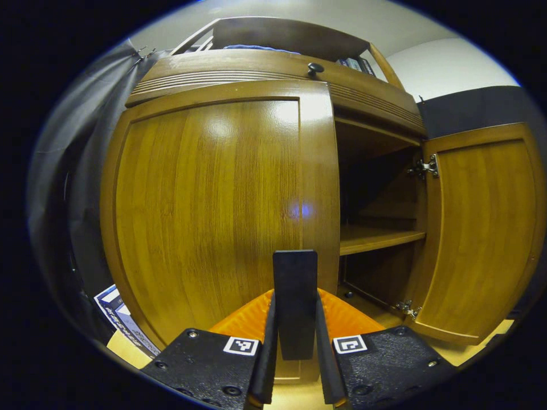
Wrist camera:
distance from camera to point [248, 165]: 151 mm
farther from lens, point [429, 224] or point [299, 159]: point [429, 224]
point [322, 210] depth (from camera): 147 mm
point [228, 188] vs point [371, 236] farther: point [371, 236]
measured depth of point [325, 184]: 147 mm
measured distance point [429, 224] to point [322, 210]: 287 mm
